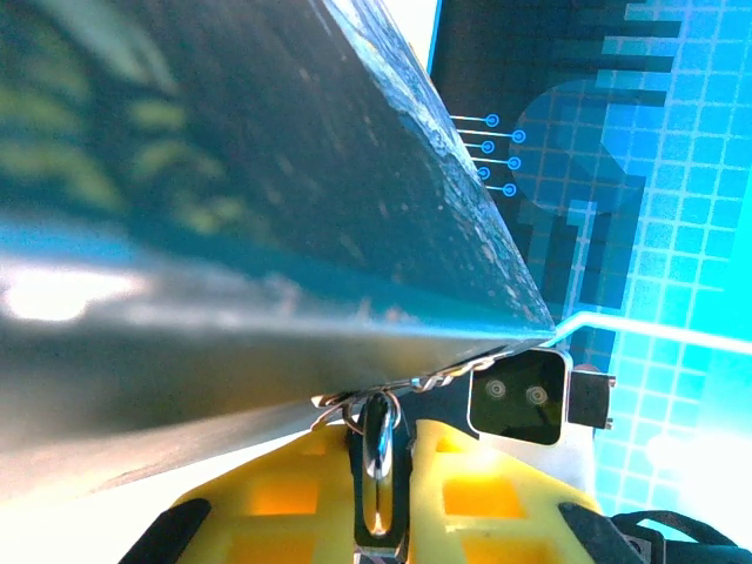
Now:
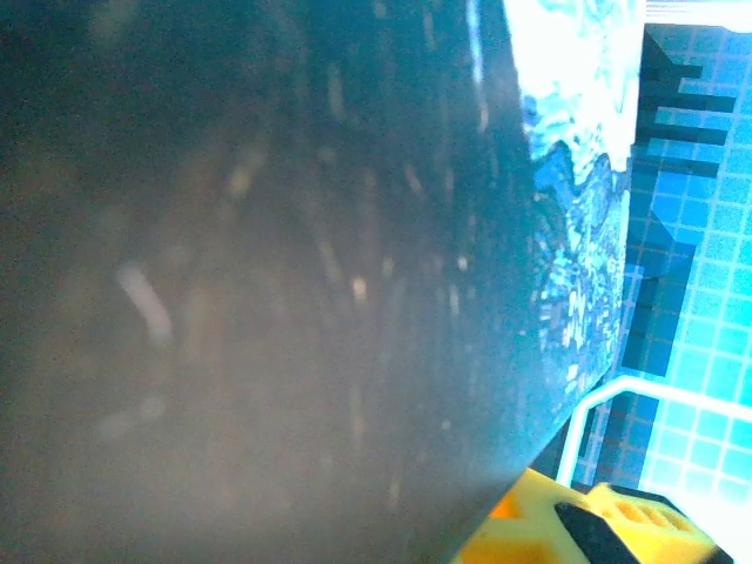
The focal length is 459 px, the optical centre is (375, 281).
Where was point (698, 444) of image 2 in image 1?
[653, 371]
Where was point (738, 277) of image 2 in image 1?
[687, 205]
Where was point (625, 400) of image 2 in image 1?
[584, 334]
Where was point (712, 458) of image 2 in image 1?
[666, 384]
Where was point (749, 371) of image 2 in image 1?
[701, 296]
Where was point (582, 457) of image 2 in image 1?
hidden
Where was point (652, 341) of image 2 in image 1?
[607, 275]
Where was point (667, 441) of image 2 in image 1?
[625, 370]
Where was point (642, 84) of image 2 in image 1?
[587, 13]
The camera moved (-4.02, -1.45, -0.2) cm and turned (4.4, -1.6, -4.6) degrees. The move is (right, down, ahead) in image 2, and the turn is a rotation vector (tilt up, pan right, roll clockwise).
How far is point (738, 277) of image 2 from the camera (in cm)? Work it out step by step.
Same point in image 1: (687, 205)
Lens distortion: small
Corrected for the turn = (687, 205) rotated by (-4.4, 1.6, 4.6) degrees = (707, 266)
Disparity in x = 707 - 738 = -31 px
Pixels from centre = 707 - 375 = 332 px
Depth = (focal length · move right - pixels from centre · move ahead) / disparity = (459 · (-4.02) - 332 · (-0.2)) / (-31) = (-1845.18 - (-66.4)) / (-31) = -1778.78 / (-31) = 57.4 cm
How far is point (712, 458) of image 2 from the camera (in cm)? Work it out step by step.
Same point in image 1: (666, 384)
Lens distortion: small
Corrected for the turn = (666, 384) rotated by (-4.4, 1.6, 4.6) degrees = (680, 449)
Disparity in x = 680 - 712 = -32 px
Pixels from centre = 680 - 375 = 305 px
Depth = (focal length · move right - pixels from centre · move ahead) / disparity = (459 · (-4.02) - 305 · (-0.2)) / (-32) = (-1845.18 - (-61)) / (-32) = -1784.18 / (-32) = 55.8 cm
